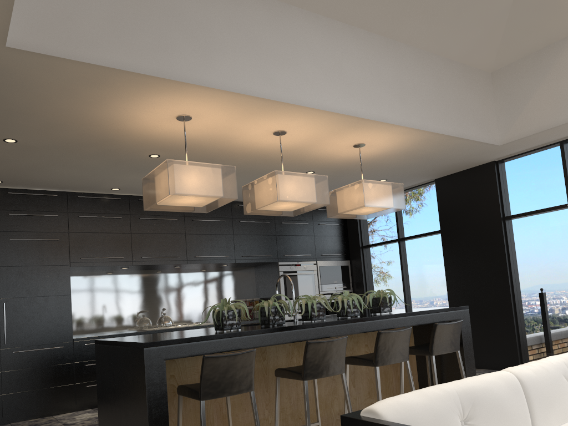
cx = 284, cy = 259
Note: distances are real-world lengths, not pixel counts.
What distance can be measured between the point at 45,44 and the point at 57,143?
5.01 feet

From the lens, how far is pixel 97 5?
117 inches

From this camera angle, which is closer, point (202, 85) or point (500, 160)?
point (202, 85)

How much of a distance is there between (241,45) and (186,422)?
9.02 feet

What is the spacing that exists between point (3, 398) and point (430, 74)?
5.43 meters

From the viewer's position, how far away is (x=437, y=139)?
4903 mm

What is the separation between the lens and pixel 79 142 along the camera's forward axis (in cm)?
418

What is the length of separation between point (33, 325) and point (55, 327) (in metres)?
0.22

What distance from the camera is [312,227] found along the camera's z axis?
7.67 metres

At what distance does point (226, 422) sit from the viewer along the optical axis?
372cm

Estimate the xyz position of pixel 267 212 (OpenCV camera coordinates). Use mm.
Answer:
(-155, -432, 4481)

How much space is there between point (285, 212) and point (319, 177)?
0.57 meters

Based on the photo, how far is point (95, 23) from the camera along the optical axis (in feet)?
9.67

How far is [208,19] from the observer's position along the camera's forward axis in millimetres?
3405

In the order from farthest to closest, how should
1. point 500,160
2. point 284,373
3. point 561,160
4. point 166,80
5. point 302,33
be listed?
1. point 500,160
2. point 561,160
3. point 302,33
4. point 284,373
5. point 166,80

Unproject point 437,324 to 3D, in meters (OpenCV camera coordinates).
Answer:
(1.31, 0.55, 4.18)

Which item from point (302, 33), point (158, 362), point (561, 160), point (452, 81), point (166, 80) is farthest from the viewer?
point (561, 160)

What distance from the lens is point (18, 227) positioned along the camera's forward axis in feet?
17.6

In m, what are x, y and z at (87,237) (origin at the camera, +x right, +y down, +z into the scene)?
(-2.31, -0.26, 5.75)

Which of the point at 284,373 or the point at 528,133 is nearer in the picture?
the point at 284,373

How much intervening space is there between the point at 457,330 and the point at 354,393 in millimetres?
1088

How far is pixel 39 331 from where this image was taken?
210 inches
